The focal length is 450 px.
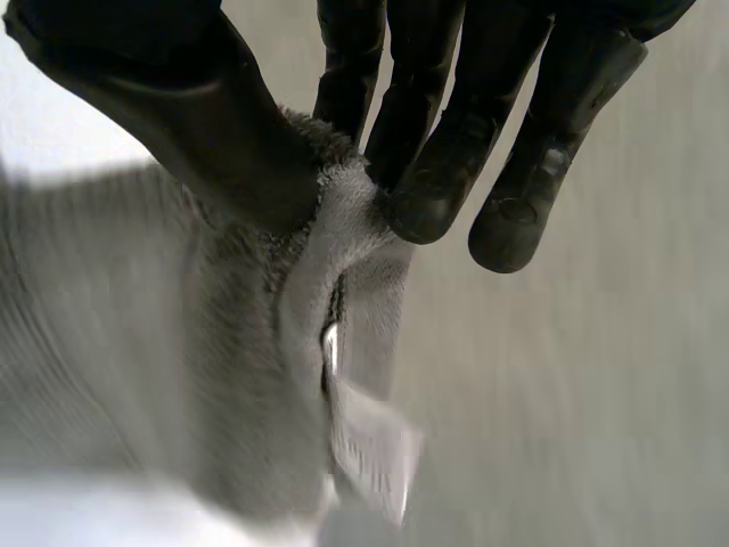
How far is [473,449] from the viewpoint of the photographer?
63.2 cm

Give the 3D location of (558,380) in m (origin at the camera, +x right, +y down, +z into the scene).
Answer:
(0.261, 0.145, 0.588)

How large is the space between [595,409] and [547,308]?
149mm

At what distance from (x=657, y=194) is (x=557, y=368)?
245mm

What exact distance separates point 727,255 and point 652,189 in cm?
11.6

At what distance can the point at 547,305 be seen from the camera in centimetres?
57.5

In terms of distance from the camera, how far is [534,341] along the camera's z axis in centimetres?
58.6

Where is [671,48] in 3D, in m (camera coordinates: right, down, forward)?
(0.347, -0.247, 0.496)

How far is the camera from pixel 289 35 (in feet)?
1.938

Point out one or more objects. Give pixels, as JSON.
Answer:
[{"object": "small white label", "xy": [370, 445]}]

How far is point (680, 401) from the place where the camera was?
55.6 cm

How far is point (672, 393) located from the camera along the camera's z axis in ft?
1.826

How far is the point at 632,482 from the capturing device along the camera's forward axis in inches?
23.12

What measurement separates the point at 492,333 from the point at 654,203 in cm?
24.7

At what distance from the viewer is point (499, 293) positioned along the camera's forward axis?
23.08 inches
